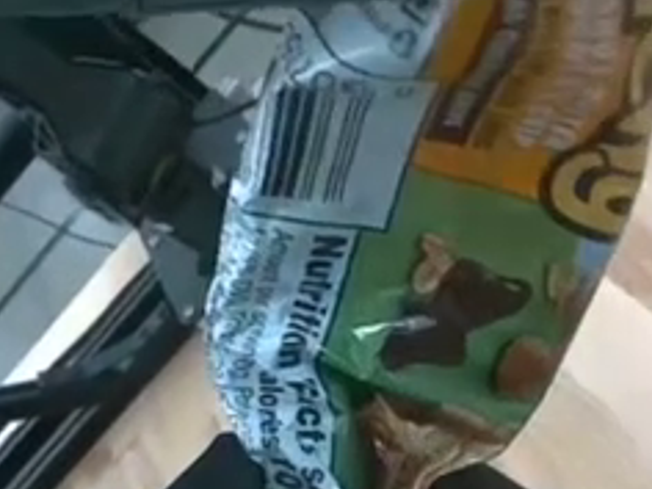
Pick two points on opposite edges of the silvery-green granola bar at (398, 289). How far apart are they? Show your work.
Physical span ≈ 3.6 cm
Opposite edges: (224, 217), (563, 358)
Span in the image = √((563 − 224)² + (358 − 217)²) = 367 px
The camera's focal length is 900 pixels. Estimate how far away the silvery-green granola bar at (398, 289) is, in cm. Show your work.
Depth = focal length × physical span ÷ span in the image = 900 × 3.6 ÷ 367 = 8.8 cm
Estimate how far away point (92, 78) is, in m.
0.544
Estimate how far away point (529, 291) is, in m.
0.084
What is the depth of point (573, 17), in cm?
7.5
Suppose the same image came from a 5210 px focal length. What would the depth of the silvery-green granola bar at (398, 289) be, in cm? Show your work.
Depth = focal length × physical span ÷ span in the image = 5210 × 3.6 ÷ 367 = 51.1 cm
